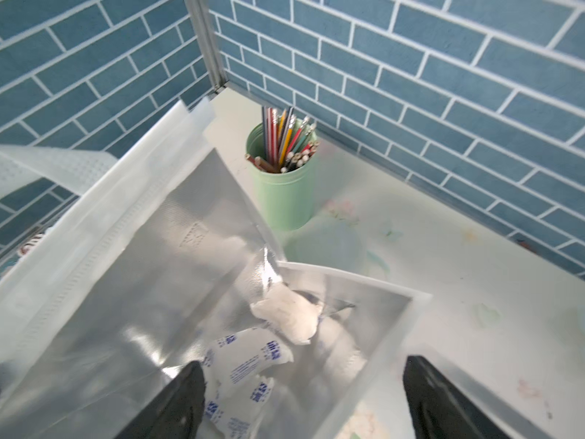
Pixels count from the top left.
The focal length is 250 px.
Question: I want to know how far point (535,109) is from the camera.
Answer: Its depth is about 32.3 cm.

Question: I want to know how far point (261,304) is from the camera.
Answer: Its depth is about 33.5 cm.

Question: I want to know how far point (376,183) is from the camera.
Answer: Its depth is about 52.0 cm.

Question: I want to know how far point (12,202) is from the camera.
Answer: Its depth is about 48.4 cm.

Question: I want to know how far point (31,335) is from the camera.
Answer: Its depth is about 12.3 cm.

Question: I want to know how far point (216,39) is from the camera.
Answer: Its depth is about 63.9 cm.

